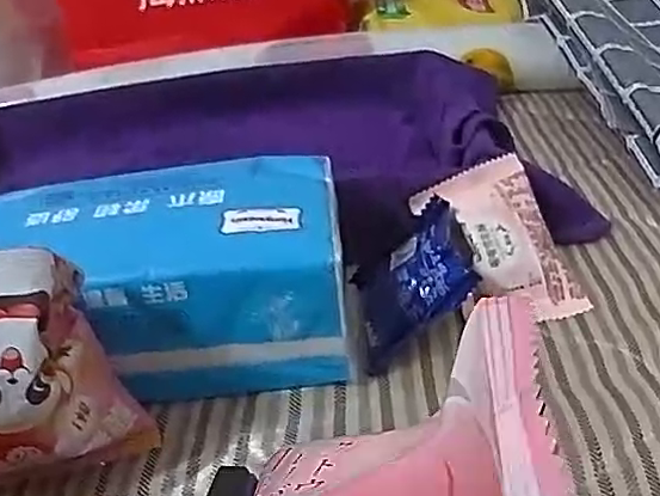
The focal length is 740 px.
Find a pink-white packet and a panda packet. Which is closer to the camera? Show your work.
Pink-white packet: at (507, 234), depth ≈ 29.2 cm
Panda packet: at (13, 360), depth ≈ 17.9 cm
Comparison: 17.9 < 29.2
Closer to the camera: panda packet
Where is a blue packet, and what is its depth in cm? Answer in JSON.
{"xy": [420, 276], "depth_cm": 26.8}
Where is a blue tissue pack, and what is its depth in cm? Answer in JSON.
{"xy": [191, 267], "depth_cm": 22.6}
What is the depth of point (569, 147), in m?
0.428
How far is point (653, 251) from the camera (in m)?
0.317
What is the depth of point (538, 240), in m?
0.295
